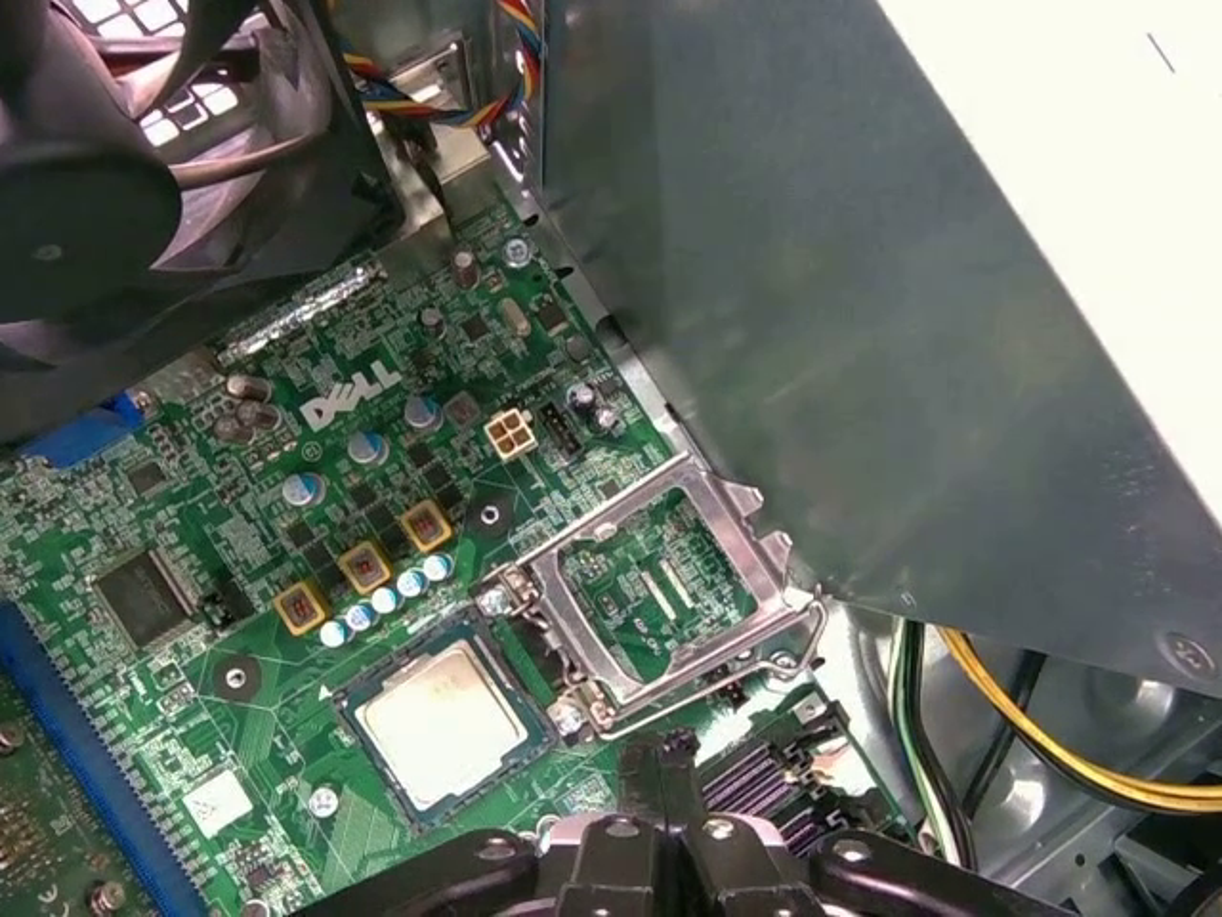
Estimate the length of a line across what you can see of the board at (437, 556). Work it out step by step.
Actual size ≈ 15.8 cm
Edge pixels: (116, 755), (652, 424)
Apparent size = sqrt((652 - 116)^2 + (755 - 424)^2) = 630 px
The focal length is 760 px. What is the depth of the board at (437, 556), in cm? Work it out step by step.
Distance = focal length * actual size / apparent size = 760 * 15.8 / 630 = 19.1 cm
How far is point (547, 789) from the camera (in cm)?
19.5
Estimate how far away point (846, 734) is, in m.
0.19
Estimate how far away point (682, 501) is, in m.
0.20
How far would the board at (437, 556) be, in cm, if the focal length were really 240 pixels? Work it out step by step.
Distance = focal length * actual size / apparent size = 240 * 15.8 / 630 = 6.0 cm
